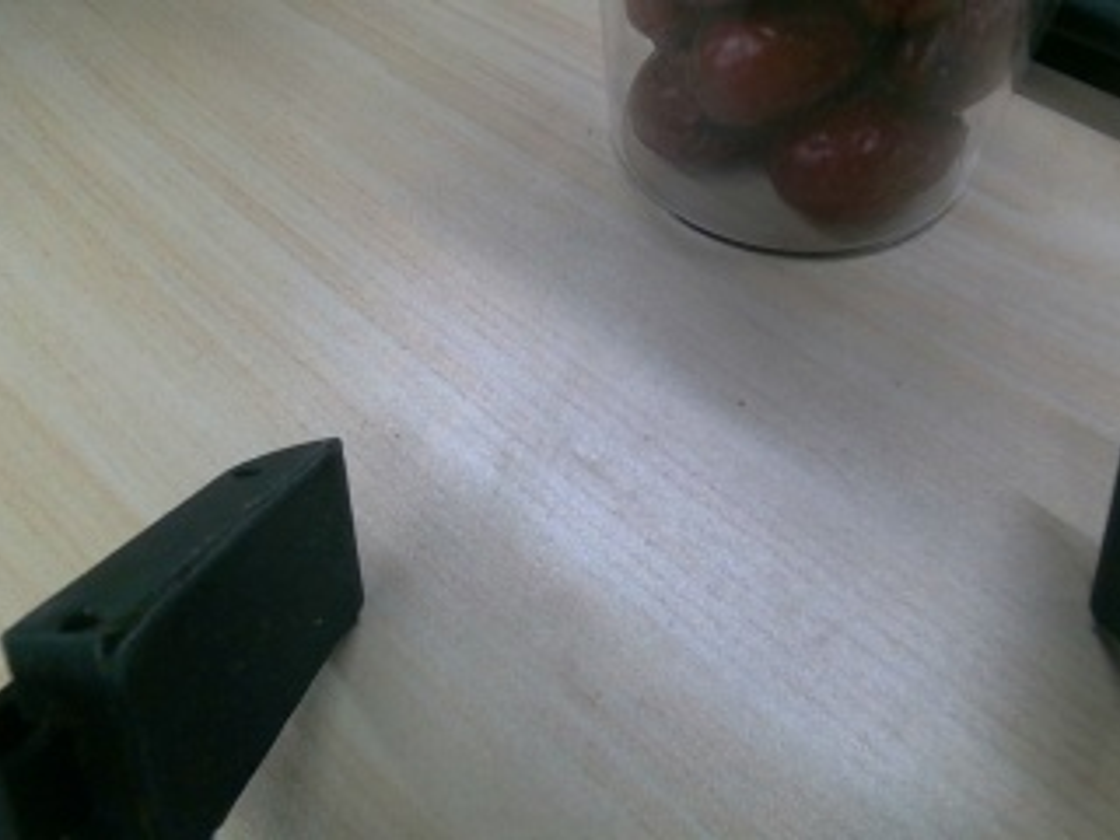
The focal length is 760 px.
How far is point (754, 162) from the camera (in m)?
0.108
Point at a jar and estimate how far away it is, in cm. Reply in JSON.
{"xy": [803, 110], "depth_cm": 10.0}
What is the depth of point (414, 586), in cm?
9.8
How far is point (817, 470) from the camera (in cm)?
10.5
